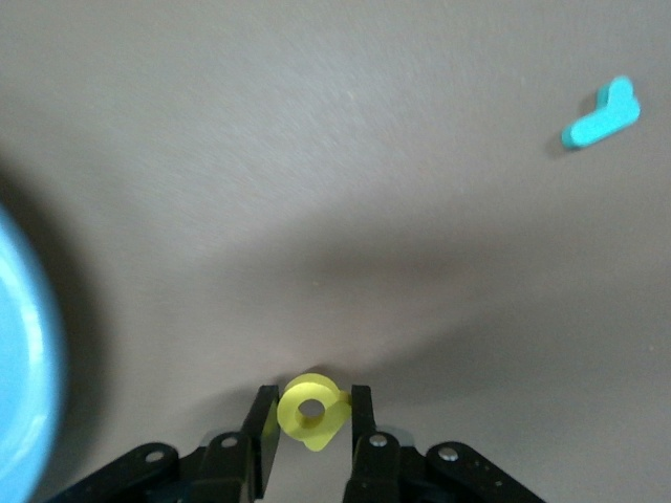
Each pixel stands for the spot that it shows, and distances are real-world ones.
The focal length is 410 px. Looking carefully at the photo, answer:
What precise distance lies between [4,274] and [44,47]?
86 millimetres

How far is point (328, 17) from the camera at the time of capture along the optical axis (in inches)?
5.85

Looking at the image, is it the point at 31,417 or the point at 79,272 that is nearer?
the point at 31,417

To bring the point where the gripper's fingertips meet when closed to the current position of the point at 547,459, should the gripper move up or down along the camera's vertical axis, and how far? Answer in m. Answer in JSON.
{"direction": "down", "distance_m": 0.024}

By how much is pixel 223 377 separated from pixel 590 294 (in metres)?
0.15

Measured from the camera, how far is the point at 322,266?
0.532 feet

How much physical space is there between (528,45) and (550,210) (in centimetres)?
6.2

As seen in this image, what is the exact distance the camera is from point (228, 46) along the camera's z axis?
0.495ft

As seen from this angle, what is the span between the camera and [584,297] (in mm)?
161

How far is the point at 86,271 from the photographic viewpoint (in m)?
0.16

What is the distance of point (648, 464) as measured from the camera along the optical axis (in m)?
0.17

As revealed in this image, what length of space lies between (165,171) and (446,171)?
109mm

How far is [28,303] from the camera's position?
0.453 feet

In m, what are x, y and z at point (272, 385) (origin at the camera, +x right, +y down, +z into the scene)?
(-0.026, 0.051, 0.160)

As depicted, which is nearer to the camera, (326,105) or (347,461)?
(326,105)

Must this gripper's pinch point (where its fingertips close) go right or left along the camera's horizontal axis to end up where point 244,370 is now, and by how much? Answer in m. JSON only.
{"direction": "left", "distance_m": 0.029}

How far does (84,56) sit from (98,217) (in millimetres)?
61

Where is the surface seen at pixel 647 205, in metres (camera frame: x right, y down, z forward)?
(0.119, -0.019, 0.156)

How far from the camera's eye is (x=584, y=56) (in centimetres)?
14.9

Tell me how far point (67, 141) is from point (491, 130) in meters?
0.16

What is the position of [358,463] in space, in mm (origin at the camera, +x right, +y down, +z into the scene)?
(5, 54, 106)

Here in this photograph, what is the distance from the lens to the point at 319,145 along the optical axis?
0.15 metres

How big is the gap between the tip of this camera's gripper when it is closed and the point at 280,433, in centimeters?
2.1

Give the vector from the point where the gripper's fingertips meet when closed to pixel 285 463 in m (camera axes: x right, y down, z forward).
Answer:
(-0.013, 0.028, 0.010)
